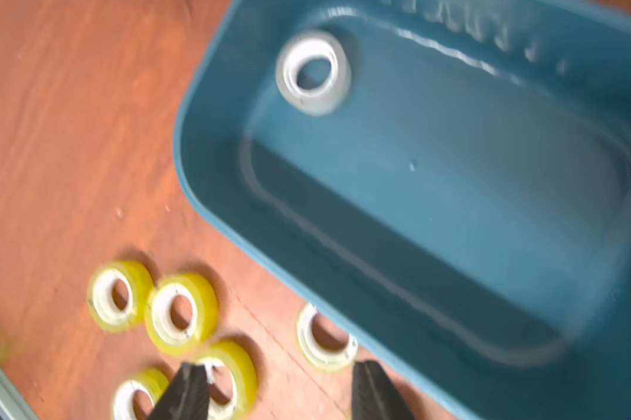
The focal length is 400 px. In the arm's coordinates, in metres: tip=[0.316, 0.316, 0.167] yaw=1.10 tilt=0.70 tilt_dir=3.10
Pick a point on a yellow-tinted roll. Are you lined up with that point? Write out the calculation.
Yellow-tinted roll: at (227, 355)
Spot straight below the gripper: (357, 316)
Gap right in the picture: about -0.092 m
Gap up in the picture: about -0.037 m
Picture right, in the arm's axes = (cos(yaw), sin(yaw)) = (cos(1.10), sin(1.10)) = (0.454, 0.891)
Picture up, in the arm's axes = (-sin(yaw), cos(yaw)) = (-0.891, 0.454)
Move = gap right * picture right + gap up * picture up = -0.092 * (0.454, 0.891) + (-0.037) * (-0.891, 0.454) = (-0.009, -0.099) m
New position = tip + move = (0.316, 0.316) + (-0.009, -0.099) = (0.307, 0.217) m
Distance to move = sqrt((-0.009)^2 + (-0.099)^2) = 0.099 m
Lined up (within 0.02 m)? 0.099 >= 0.02, so no
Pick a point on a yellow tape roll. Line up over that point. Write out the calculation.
Yellow tape roll: at (176, 343)
Spot straight below the gripper: (357, 316)
Gap right in the picture: about -0.130 m
Gap up in the picture: about -0.033 m
Picture right, in the arm's axes = (cos(yaw), sin(yaw)) = (cos(1.10), sin(1.10)) = (0.454, 0.891)
Picture up, in the arm's axes = (-sin(yaw), cos(yaw)) = (-0.891, 0.454)
Move = gap right * picture right + gap up * picture up = -0.130 * (0.454, 0.891) + (-0.033) * (-0.891, 0.454) = (-0.030, -0.131) m
New position = tip + move = (0.316, 0.316) + (-0.030, -0.131) = (0.286, 0.185) m
Distance to move = sqrt((-0.030)^2 + (-0.131)^2) = 0.134 m
Lined up before the move (within 0.02 m)? 0.134 >= 0.02, so no
